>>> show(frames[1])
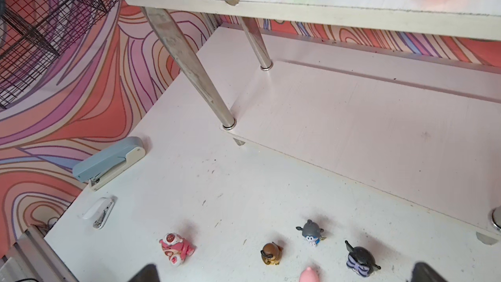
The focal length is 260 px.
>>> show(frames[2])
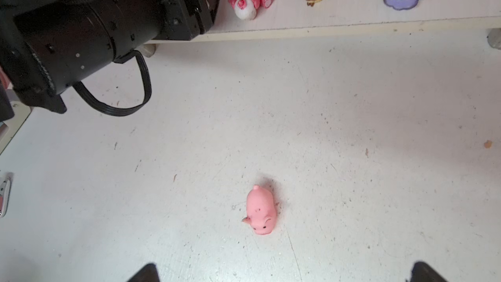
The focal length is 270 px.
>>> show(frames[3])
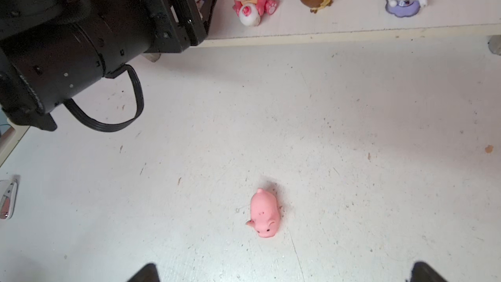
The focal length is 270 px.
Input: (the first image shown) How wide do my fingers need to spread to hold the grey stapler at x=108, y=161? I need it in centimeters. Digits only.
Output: 6.6
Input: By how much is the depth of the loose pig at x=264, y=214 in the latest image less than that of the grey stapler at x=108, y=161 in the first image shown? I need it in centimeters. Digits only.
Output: 32.8
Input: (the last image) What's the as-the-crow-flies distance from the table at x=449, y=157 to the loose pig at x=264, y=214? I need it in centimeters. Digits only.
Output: 19.9
